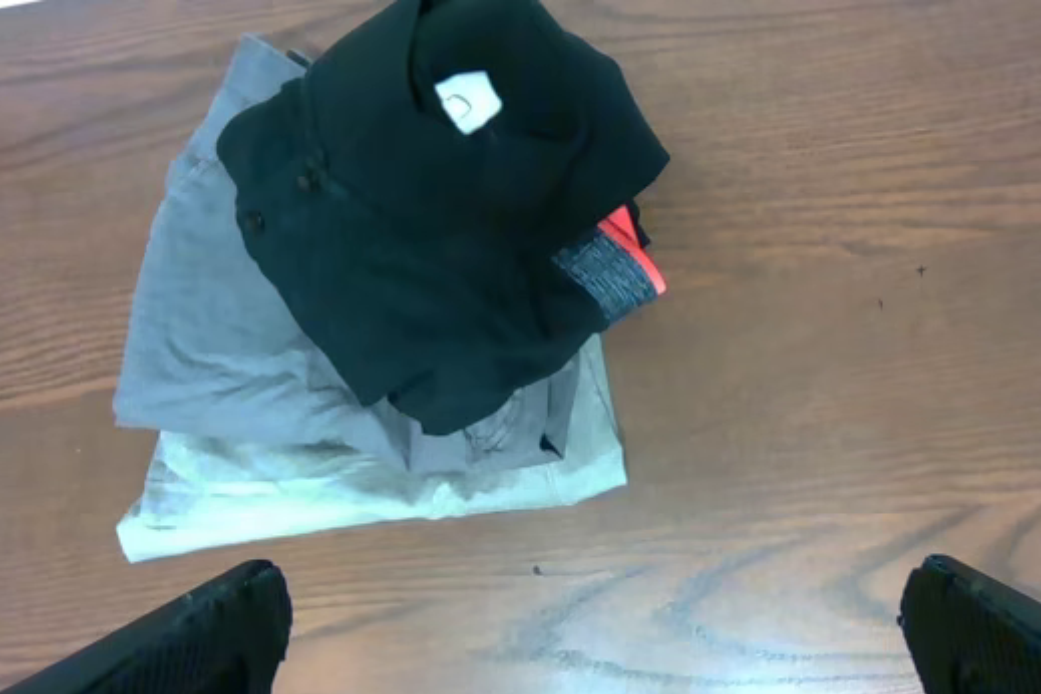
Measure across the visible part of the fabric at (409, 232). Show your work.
Physical span ≈ 22.9 cm
Edge pixels: (293, 313), (624, 82)
Span in pixels = √((624 − 293)² + (313 − 82)²) = 404 px
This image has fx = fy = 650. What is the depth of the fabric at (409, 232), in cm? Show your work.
Depth = focal length × physical span ÷ span in pixels = 650 × 22.9 ÷ 404 = 36.8 cm
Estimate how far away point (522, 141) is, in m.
0.35
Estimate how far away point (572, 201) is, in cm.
37.3
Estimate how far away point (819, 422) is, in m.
0.44
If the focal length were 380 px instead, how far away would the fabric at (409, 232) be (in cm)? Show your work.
Depth = focal length × physical span ÷ span in pixels = 380 × 22.9 ÷ 404 = 21.5 cm
